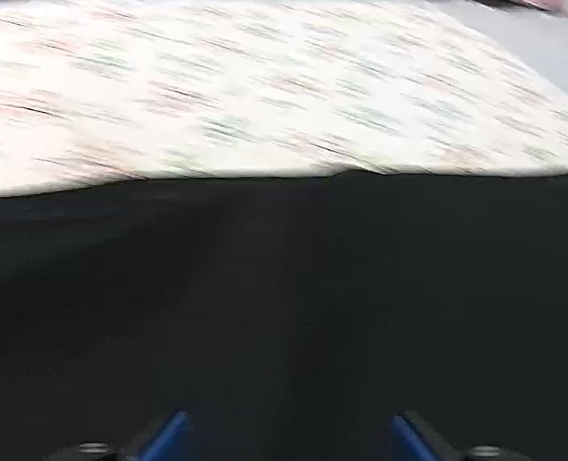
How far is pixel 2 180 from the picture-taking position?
0.285m

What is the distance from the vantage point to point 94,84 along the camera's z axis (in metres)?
0.389

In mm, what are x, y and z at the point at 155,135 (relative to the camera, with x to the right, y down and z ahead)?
(-76, -57, 346)

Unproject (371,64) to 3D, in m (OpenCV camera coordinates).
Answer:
(0.076, -0.146, 0.506)

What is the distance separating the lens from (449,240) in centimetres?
28.8

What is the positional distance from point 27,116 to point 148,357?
210 mm

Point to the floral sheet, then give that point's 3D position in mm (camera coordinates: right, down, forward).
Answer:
[118, 90], at (-111, -95, 386)

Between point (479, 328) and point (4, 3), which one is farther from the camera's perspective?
point (4, 3)

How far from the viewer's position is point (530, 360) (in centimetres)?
23.2

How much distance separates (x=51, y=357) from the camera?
19.6 cm

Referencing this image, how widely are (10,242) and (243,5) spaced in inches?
17.25

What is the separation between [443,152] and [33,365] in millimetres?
291

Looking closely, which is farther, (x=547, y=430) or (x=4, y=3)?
(x=4, y=3)

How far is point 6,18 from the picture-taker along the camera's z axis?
48.2 cm

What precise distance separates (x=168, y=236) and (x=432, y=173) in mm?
162

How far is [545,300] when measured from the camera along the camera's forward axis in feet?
0.869

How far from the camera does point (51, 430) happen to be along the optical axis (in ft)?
0.567
